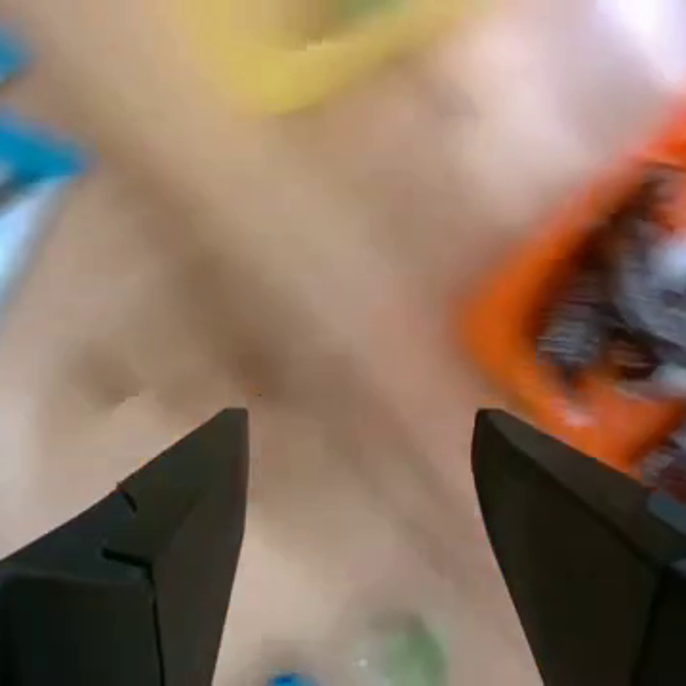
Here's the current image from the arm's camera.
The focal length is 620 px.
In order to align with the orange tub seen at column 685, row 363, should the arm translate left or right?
Right

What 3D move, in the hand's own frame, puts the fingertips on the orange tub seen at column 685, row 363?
Right: 109 mm / down: 22 mm / forward: 90 mm

